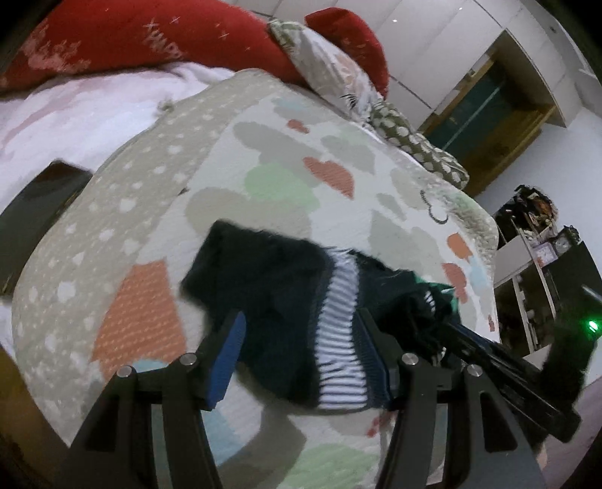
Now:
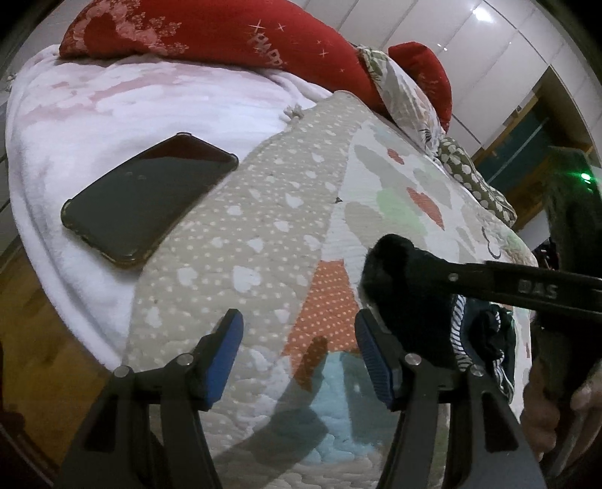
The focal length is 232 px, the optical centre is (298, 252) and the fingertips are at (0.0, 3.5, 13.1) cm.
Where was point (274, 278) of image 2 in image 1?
[85, 289]
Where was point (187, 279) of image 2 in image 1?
[33, 298]
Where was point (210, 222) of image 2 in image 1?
[51, 245]
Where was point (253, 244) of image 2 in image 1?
[76, 259]
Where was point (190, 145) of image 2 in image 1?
[58, 172]
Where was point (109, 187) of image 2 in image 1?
out of view
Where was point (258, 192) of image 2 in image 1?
[96, 204]
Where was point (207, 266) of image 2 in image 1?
[44, 285]
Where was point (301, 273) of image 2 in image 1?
[109, 281]
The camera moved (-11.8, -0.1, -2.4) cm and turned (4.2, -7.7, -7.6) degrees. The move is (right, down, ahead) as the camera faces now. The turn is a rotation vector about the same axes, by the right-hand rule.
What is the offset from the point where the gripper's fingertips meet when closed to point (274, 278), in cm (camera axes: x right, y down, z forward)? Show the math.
Same point in image 1: (85, 289)
Lens distortion: too large to triangulate
Depth ≈ 14.9 cm
Right of the camera = (x - centre x) * depth / focal length = (274 - 298) * 14.9 / 232 = -1.5 cm
Down from the camera = (y - centre y) * depth / focal length = (278 - 252) * 14.9 / 232 = 1.7 cm
From the fingertips = (right, down, depth) - fingertips = (-1.5, 1.7, 14.9) - (0.0, 3.5, 13.1) = (-1.5, -1.8, 1.8) cm
Would closing now pinch that exact spot? no
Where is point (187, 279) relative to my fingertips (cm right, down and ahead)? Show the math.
Same point in image 1: (33, 298)
Lens distortion: too large to triangulate
Depth ≈ 12.4 cm
Right of the camera ≈ -6.5 cm
Down from the camera ≈ 1.6 cm
From the fingertips = (right, down, depth) - fingertips = (-6.5, 1.6, 12.4) - (0.0, 3.5, 13.1) = (-6.5, -1.9, -0.7) cm
Would closing now pinch that exact spot? no
